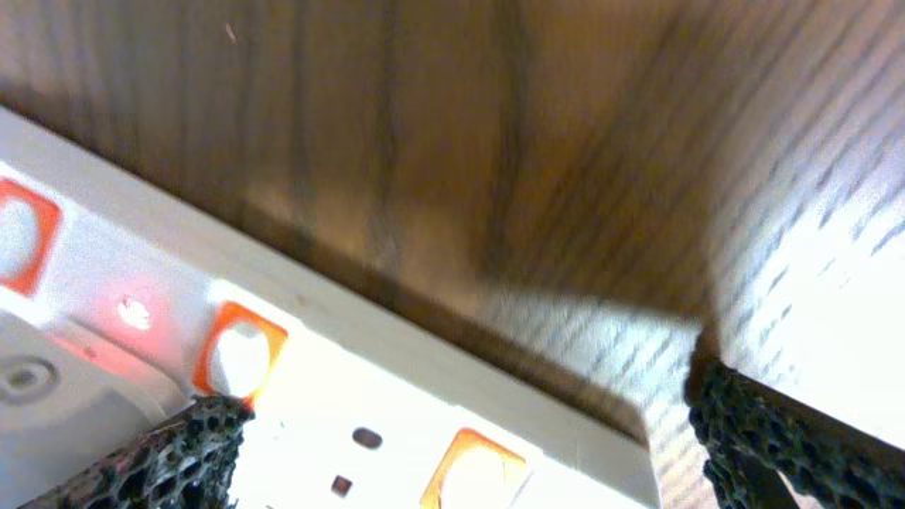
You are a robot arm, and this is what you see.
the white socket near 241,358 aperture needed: 1.2 cm.
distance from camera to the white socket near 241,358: 9.6 cm.
